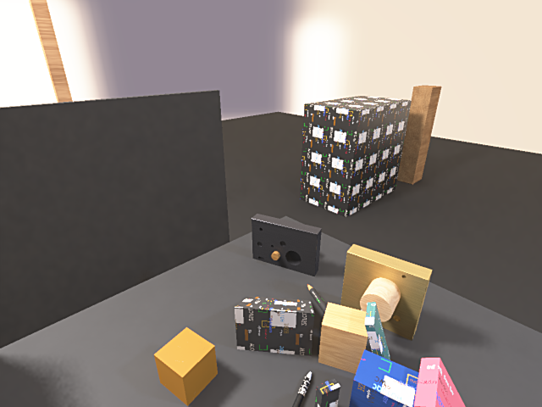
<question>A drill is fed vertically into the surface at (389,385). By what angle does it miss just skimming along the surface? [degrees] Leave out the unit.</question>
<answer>90</answer>
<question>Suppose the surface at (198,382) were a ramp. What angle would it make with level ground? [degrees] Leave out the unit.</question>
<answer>90</answer>
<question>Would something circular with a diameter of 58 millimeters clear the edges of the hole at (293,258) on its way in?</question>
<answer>no</answer>
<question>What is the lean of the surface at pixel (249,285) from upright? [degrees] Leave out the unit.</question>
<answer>90</answer>
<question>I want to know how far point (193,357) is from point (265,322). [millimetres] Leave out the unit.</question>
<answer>120</answer>
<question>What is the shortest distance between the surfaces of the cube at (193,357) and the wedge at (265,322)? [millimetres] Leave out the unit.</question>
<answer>52</answer>
